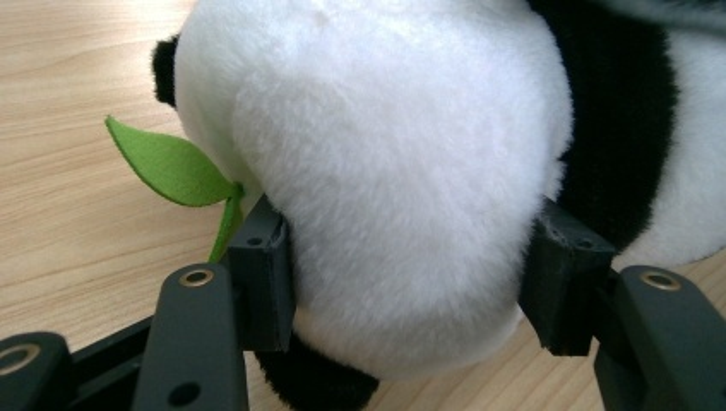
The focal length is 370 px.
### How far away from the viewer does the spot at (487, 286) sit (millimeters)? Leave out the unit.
80

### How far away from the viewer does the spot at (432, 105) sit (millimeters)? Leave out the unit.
88

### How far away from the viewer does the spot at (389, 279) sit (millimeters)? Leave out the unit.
79

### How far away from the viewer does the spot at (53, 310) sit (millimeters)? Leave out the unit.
125

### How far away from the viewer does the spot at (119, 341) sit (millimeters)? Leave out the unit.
65

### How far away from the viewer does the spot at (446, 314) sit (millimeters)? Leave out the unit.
80

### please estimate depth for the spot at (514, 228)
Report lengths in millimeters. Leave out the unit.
80

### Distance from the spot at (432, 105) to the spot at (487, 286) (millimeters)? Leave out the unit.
43

